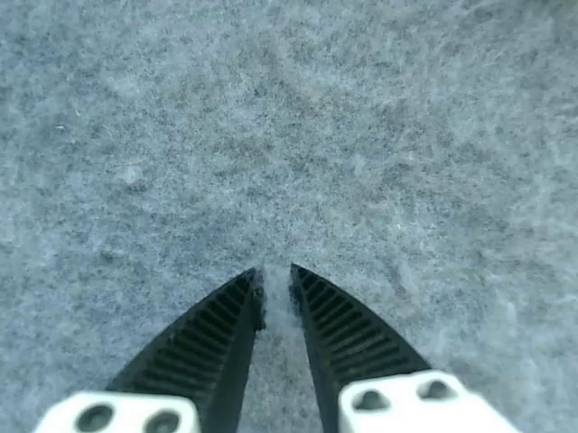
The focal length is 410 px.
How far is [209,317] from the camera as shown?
103 mm

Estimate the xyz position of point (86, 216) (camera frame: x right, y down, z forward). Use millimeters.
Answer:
(-67, 0, 136)

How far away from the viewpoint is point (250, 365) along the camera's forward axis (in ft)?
0.424

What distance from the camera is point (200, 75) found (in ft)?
0.445

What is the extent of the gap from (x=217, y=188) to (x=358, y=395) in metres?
0.082

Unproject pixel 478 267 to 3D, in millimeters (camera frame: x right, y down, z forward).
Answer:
(59, 16, 127)

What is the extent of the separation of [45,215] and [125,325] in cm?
4.6

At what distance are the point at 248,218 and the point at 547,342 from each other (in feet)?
0.326

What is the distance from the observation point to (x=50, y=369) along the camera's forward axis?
13.4 cm

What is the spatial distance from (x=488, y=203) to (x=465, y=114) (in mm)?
29

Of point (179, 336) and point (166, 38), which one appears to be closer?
point (179, 336)

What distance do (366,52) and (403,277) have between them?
2.87 inches

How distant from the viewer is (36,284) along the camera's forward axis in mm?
136

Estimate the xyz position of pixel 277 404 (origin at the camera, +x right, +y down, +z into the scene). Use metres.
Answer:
(-0.003, 0.059, 0.129)

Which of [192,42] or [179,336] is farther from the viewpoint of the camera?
[192,42]

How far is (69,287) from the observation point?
13.5cm

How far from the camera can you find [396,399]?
0.070 meters

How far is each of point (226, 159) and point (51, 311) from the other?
7.7 cm

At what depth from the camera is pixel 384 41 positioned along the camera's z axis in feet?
0.433

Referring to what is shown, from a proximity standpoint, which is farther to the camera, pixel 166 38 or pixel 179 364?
pixel 166 38

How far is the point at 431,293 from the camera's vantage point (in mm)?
127
